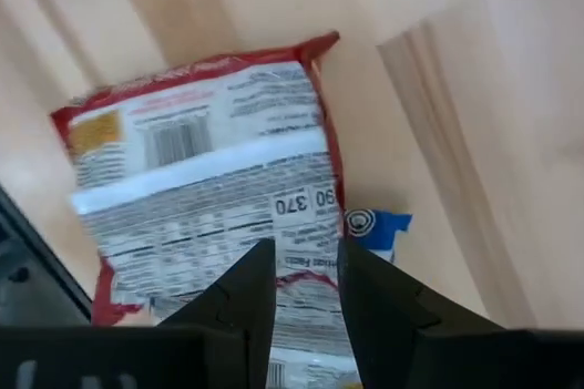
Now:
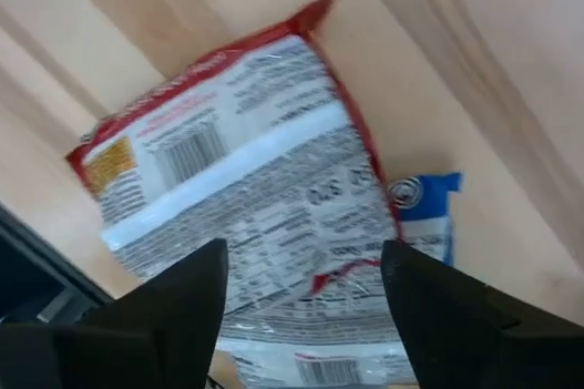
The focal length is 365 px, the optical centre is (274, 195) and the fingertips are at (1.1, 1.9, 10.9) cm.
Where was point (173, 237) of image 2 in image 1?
[142, 214]
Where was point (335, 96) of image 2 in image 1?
[319, 123]
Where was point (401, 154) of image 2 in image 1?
[363, 188]
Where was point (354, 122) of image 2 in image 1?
[330, 150]
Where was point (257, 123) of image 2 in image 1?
[246, 130]
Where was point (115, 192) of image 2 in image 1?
[96, 159]
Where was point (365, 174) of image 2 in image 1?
[329, 197]
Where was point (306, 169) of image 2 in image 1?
[280, 181]
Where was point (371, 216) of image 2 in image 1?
[326, 235]
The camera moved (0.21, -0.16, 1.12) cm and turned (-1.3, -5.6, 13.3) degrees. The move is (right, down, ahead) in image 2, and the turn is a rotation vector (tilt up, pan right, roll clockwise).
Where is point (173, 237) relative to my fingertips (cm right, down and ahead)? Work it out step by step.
Same point in image 1: (142, 214)
Lens distortion: small
Without the rotation = (142, 214) rotated by (1.3, 5.6, -13.3) degrees = (188, 230)
Shift in x = 188 - 173 = 15 px
Pixels from centre = 188 - 274 = -86 px
Depth = (focal length * move right - pixels from centre * move ahead) / shift = (365 * 0.21 - (-86) * 1.12) / 15 = (76.65 - (-96.32)) / 15 = 172.97 / 15 = 11.5 cm
Right of the camera = (x - centre x) * depth / focal length = (173 - 274) * 11.5 / 365 = -3.2 cm
Down from the camera = (y - centre y) * depth / focal length = (237 - 195) * 11.5 / 365 = 1.3 cm
From the fingertips = (right, down, depth) - fingertips = (-3.2, 1.3, 11.5) - (1.1, 1.9, 10.9) = (-4.3, -0.6, 0.6) cm
Would closing now pinch that exact spot? maybe
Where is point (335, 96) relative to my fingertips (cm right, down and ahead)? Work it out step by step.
Same point in image 1: (319, 123)
Lens distortion: small
Without the rotation = (319, 123) rotated by (1.3, 5.6, -13.3) degrees = (337, 101)
Shift in y = 101 - 96 = 5 px, too small to triangulate
Estimated depth ~ 9.7 cm
Right of the camera = (x - centre x) * depth / focal length = (335 - 274) * 9.7 / 365 = 1.6 cm
Down from the camera = (y - centre y) * depth / focal length = (96 - 195) * 9.7 / 365 = -2.6 cm
From the fingertips = (right, down, depth) - fingertips = (1.6, -2.6, 9.7) - (1.1, 1.9, 10.9) = (0.5, -4.5, -1.2) cm
Would closing now pinch that exact spot? no
